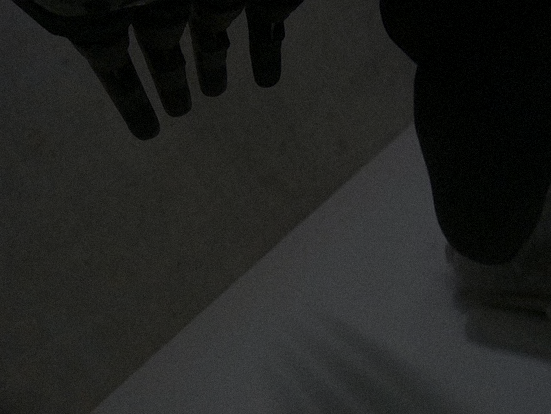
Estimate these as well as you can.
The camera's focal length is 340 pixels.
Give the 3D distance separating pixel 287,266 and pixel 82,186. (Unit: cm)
About 38cm
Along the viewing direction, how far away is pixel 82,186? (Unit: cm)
About 58cm
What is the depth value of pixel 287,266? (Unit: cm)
About 55cm
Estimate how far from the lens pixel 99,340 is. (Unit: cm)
About 59cm
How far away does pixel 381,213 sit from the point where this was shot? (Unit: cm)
About 48cm
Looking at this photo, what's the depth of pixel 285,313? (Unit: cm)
About 42cm
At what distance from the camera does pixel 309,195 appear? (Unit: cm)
About 72cm
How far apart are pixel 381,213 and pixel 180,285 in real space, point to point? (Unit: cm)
About 39cm
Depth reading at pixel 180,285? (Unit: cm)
About 63cm
